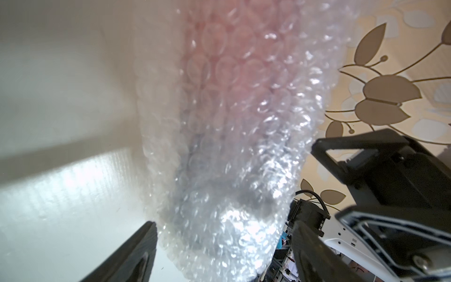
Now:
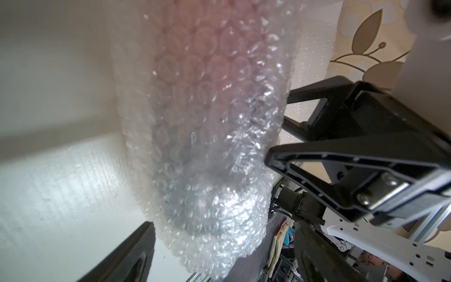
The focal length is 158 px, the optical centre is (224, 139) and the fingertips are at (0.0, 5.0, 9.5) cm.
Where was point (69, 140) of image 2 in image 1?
[74, 157]
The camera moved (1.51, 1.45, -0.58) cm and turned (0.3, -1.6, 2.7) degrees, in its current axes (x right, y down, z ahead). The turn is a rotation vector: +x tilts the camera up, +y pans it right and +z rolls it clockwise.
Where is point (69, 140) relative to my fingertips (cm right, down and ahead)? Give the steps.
Match in image 1: (74, 157)
Lens distortion: small
Without the rotation = (74, 157) rotated by (-0.3, 1.6, -2.7) degrees = (83, 164)
Shift in y = 164 - 140 = 24 px
Pixels from centre = 164 - 139 = 25 px
Depth = (focal length * move down - pixels from centre * move ahead) / shift = (158 * 1.45 - 25 * (-0.58)) / 24 = (229.1 - (-14.5)) / 24 = 243.6 / 24 = 10.2 cm
Right of the camera = (x - centre x) * depth / focal length = (69 - 224) * 10.2 / 158 = -10.0 cm
Down from the camera = (y - centre y) * depth / focal length = (140 - 139) * 10.2 / 158 = 0.1 cm
From the fingertips = (right, down, depth) - fingertips = (-10.0, 0.1, 10.2) - (0.0, 5.0, 9.5) = (-10.0, -4.9, 0.7) cm
Between the fingers? no
